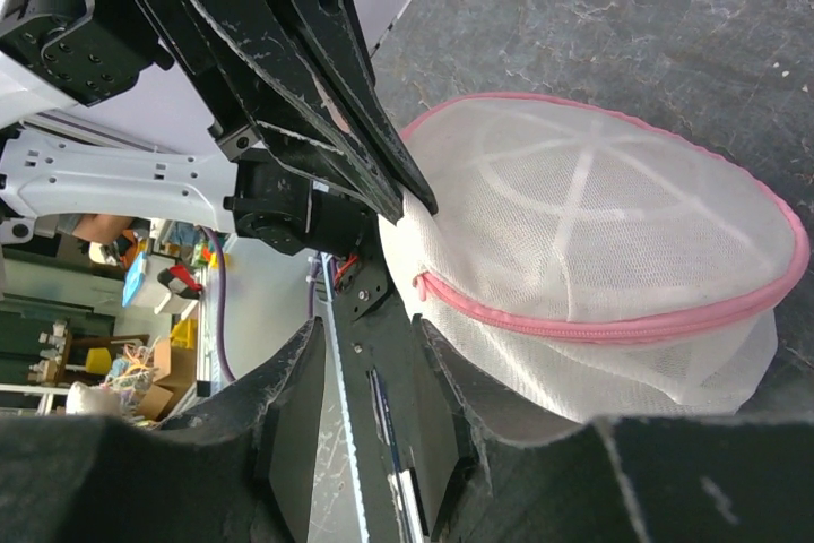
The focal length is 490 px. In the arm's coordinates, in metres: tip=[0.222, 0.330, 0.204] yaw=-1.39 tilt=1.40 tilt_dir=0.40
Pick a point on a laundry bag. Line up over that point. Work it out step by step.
Laundry bag: at (599, 266)
Where the gripper would land: (660, 391)
Offset right in the picture ≈ 0.048 m (measured in the arm's xy plane; from this camera angle, the point appears left of the landing spot)
Offset up in the picture ≈ 0.018 m
Picture right, in the arm's axes = (cos(yaw), sin(yaw)) = (cos(-1.39), sin(-1.39)) = (0.180, -0.984)
Picture up, in the arm's axes = (-sin(yaw), cos(yaw)) = (0.984, 0.180)
Move = offset right × picture right + offset up × picture up = 0.048 × (0.180, -0.984) + 0.018 × (0.984, 0.180) = (0.026, -0.044) m
Target = tip + move = (0.222, 0.330) + (0.026, -0.044) = (0.248, 0.286) m
Length of the move = √(0.026² + (-0.044)²) = 0.051 m
Already lined up (within 0.02 m)? 0.051 ≥ 0.02, so no
